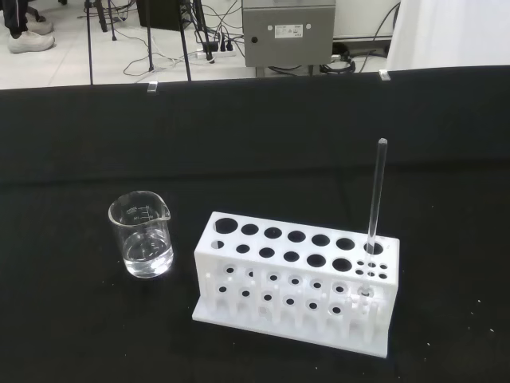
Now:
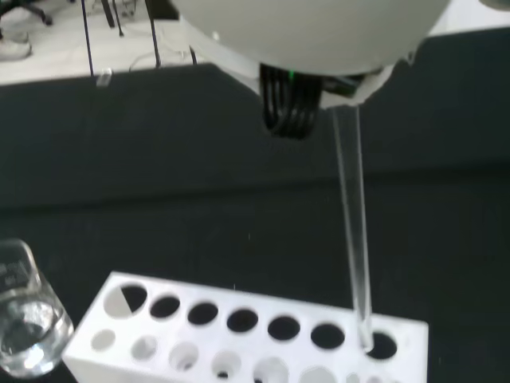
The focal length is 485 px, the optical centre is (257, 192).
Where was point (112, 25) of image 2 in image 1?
[105, 29]
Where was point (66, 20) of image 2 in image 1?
[59, 20]
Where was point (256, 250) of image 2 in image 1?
[286, 210]
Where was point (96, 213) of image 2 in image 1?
[169, 184]
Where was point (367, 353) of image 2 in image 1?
[367, 252]
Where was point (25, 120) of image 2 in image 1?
[97, 115]
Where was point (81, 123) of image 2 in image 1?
[142, 120]
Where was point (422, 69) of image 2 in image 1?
[394, 94]
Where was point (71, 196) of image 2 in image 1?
[148, 172]
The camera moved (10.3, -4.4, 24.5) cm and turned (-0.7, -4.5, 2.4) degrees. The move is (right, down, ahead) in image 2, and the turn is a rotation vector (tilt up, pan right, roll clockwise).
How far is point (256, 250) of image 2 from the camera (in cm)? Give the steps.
Match in image 1: (286, 210)
Lens distortion: small
Without the rotation = (286, 210) rotated by (0.7, 4.5, -2.4) degrees = (325, 202)
Disparity in x = 325 - 256 = 69 px
Pixels from centre = 325 - 257 = 68 px
Depth = (focal length * move right - pixels from centre * move ahead) / disparity = (485 * 10.3 - 68 * 24.5) / 69 = (4995.5 - 1666) / 69 = 3329.5 / 69 = 48.3 cm
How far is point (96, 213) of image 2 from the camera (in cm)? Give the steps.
Match in image 1: (169, 184)
Lens distortion: small
Without the rotation = (169, 184) rotated by (0.7, 4.5, -2.4) degrees = (207, 181)
Disparity in x = 207 - 96 = 111 px
Pixels from centre = 207 - 257 = -50 px
Depth = (focal length * move right - pixels from centre * move ahead) / disparity = (485 * 10.3 - (-50) * 24.5) / 111 = (4995.5 - (-1225)) / 111 = 6220.5 / 111 = 56.0 cm
